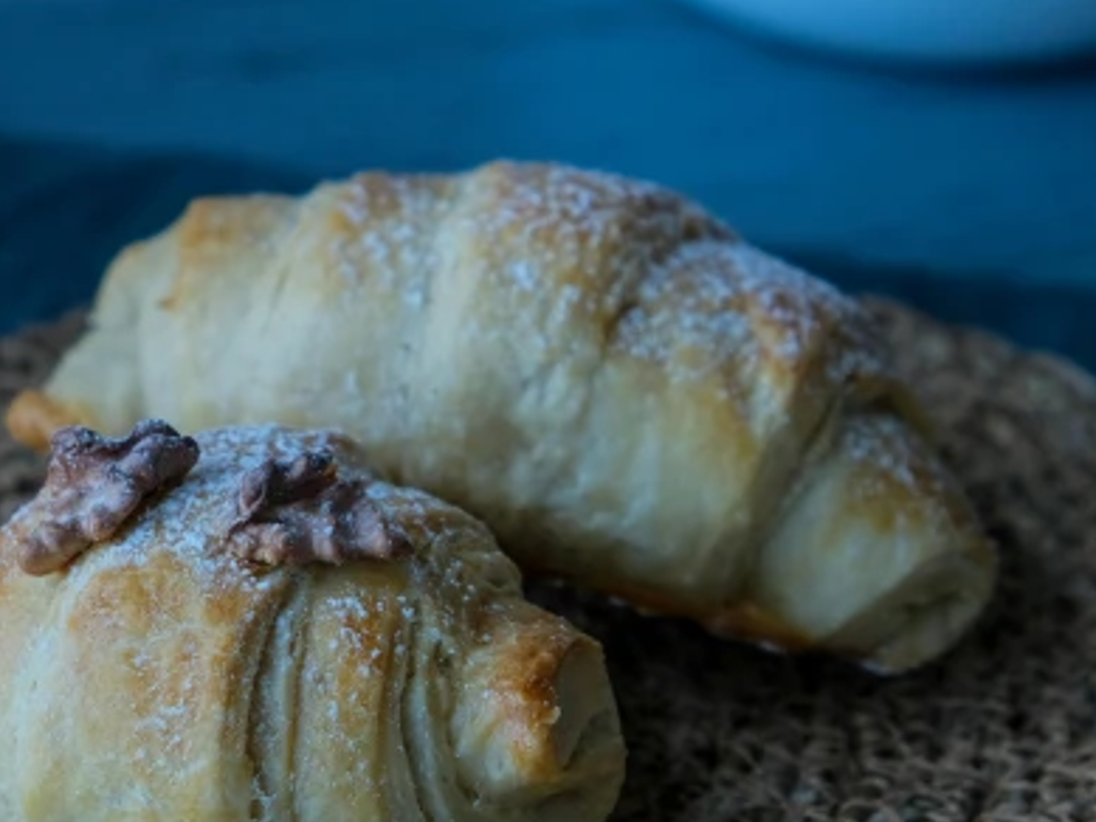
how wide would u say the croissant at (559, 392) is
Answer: approximately 45mm
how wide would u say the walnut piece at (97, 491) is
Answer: approximately 12mm
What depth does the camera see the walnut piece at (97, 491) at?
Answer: approximately 412mm
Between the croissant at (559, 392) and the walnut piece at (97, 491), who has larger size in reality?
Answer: the croissant
